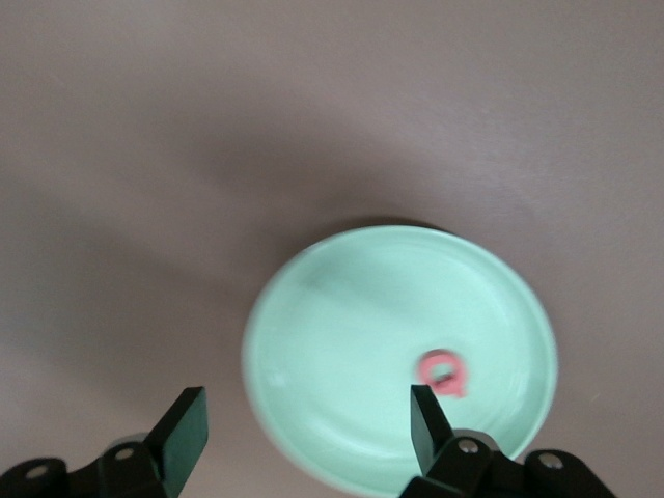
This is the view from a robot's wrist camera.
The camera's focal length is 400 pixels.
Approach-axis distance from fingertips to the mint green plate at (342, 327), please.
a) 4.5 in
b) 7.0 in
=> a) 4.5 in
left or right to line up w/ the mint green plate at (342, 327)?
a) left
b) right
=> b) right
